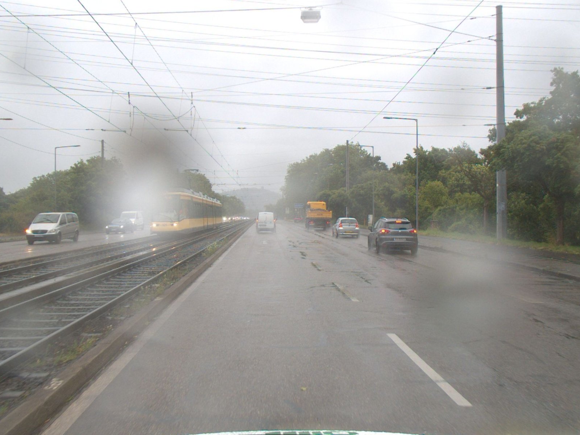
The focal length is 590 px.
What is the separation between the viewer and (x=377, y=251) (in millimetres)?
24045

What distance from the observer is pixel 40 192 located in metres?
60.5

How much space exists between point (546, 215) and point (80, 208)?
178 ft

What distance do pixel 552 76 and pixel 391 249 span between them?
16620 millimetres

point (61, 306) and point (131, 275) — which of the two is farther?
point (131, 275)

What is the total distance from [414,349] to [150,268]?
516 inches

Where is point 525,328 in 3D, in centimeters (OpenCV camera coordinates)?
(319, 144, 799)

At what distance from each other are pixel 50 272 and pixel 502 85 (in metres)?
23.0

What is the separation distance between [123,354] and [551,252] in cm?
1881

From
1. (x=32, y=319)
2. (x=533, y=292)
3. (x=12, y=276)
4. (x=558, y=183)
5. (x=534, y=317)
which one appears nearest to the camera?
(x=534, y=317)

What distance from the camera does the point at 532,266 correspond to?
1755 centimetres

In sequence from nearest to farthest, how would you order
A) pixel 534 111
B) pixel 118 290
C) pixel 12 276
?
pixel 118 290
pixel 12 276
pixel 534 111

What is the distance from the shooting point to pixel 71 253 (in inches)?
947

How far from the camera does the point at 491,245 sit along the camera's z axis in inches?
1053

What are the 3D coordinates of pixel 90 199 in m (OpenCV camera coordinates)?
(-24.24, -2.02, 70.76)

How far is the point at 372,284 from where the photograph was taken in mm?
13320

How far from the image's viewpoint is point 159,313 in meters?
8.95

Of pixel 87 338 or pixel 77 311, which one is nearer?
pixel 87 338

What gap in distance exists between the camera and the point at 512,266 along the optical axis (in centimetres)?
1843

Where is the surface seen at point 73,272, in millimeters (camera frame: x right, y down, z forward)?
(-6355, 1539, 17078)

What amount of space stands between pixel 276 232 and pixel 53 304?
128ft

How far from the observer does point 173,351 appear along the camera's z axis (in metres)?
6.66

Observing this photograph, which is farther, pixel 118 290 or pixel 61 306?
pixel 118 290
